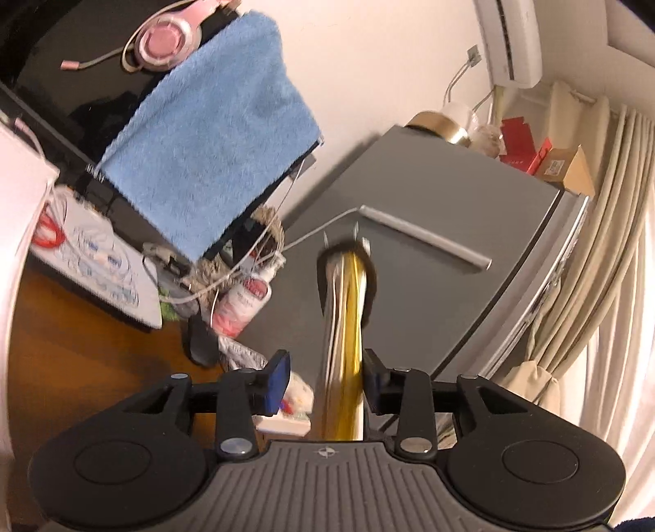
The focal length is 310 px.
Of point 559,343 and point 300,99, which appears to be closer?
point 300,99

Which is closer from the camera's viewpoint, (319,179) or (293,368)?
(293,368)

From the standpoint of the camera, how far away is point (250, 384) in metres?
0.095

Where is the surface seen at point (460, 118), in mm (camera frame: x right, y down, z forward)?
(350, -446, 664)

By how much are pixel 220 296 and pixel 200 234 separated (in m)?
0.130

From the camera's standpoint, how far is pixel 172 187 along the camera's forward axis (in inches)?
17.37

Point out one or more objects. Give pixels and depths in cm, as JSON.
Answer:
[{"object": "blue towel", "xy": [210, 134], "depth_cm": 42.6}, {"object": "grey fridge", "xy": [430, 287], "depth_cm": 50.7}, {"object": "printed mat", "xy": [102, 261], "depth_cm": 31.6}, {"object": "wooden table", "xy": [80, 359], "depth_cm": 20.9}]

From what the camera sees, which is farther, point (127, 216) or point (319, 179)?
point (319, 179)

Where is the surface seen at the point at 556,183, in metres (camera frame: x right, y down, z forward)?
(0.467, -0.211, 0.469)

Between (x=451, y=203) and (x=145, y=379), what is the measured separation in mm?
590

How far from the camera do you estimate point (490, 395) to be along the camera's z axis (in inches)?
3.22

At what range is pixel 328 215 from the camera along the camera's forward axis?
68.9 cm

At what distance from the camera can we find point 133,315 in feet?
1.011

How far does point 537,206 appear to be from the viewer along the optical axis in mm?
470

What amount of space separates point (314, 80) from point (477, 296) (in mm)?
606

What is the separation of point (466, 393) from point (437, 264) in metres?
0.468

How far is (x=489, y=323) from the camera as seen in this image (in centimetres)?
43.9

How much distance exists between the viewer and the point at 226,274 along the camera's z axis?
59.4 cm
